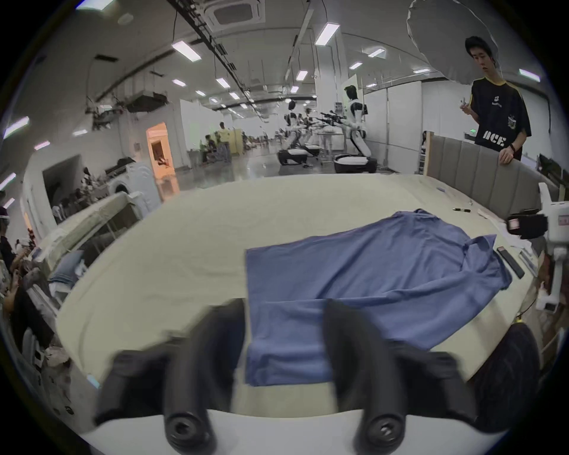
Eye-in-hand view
> Estimate the camera's range to the point at (x=298, y=282). No need to be exact. Tell me briefly.
32 cm, roughly.
> how far away is the point at (x=188, y=257) from the camera in this shot
No need to be exact. Tell me briefly.
The camera is 42 cm from the point at (x=188, y=257).
> How far away does the point at (x=269, y=168) sit from the point where this was shot? No need to be exact. Tell me briefly.
388 cm, roughly.
> What is the distance between the camera and the point at (x=346, y=183)? No need to be exact. Tell me briefly.
88 cm, roughly.
> Need depth of the point at (x=289, y=324) from the camera. No need to be exact. Tell me briefly.
Depth: 25 cm.
> Find the depth of the point at (x=164, y=319). No need to be exact. Tell me briefly.
Somewhere near 25 cm.
> Report the point-to-point distance between the point at (x=289, y=324) and the point at (x=269, y=168). No need to be exact. Tell me briefly.
It's about 400 cm.
